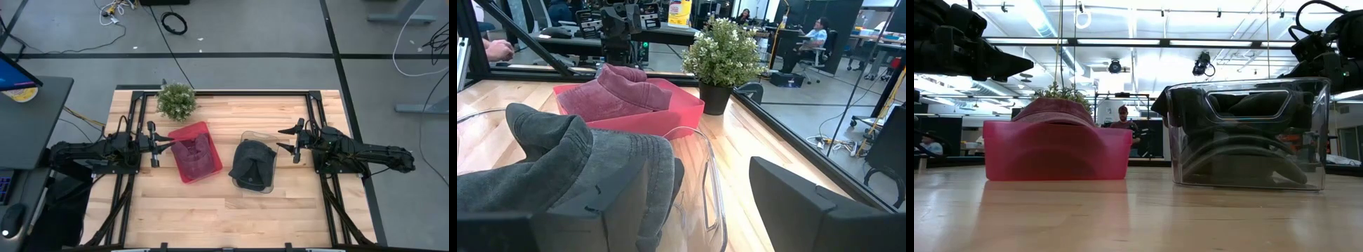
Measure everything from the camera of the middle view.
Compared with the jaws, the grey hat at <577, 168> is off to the left.
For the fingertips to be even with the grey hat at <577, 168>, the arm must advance 0.062m.
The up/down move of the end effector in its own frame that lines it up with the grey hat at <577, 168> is 0.038m down.
